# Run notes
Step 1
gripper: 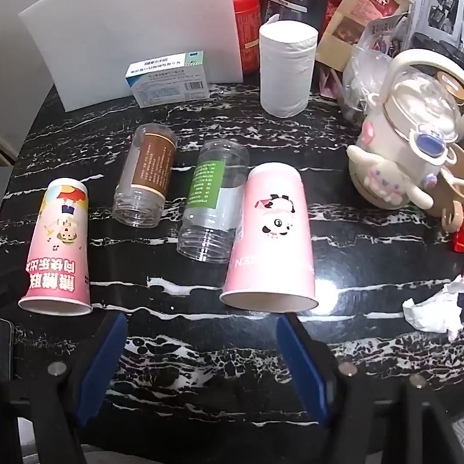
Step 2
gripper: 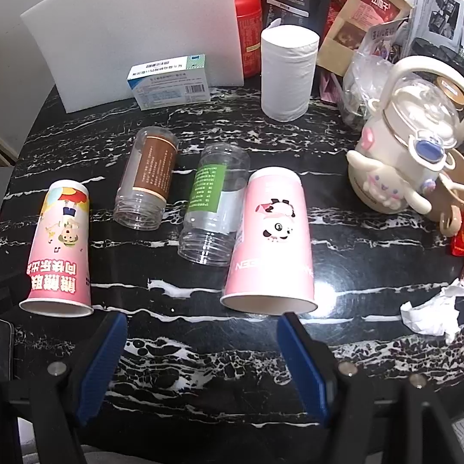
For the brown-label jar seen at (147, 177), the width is 5.6 cm.
